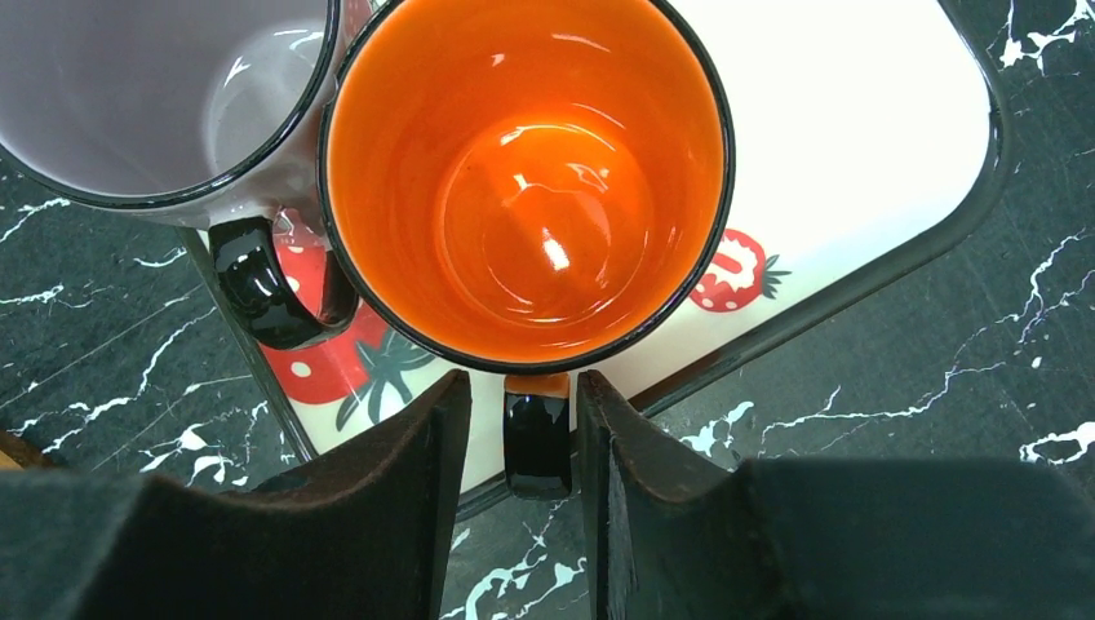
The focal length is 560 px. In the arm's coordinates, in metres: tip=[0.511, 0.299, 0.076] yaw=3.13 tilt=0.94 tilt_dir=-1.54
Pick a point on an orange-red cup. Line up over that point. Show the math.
Orange-red cup: at (526, 142)
Spot straight below the gripper: (519, 381)
Error right in the image ≈ 0.002 m
Error up in the image ≈ 0.065 m
Image right, in the arm's axes = (cos(yaw), sin(yaw)) = (cos(3.13), sin(3.13)) = (-1.000, 0.012)
Image up, in the arm's axes = (-sin(yaw), cos(yaw)) = (-0.012, -1.000)
Move = error right × image right + error up × image up = 0.002 × (-1.000, 0.012) + 0.065 × (-0.012, -1.000) = (-0.003, -0.065) m
Goal = tip + move = (0.511, 0.299) + (-0.003, -0.065) = (0.508, 0.234) m
Length of the move = √((-0.003)² + (-0.065)²) = 0.065 m
Lined up already (within 0.02 m)? 0.065 ≥ 0.02, so no
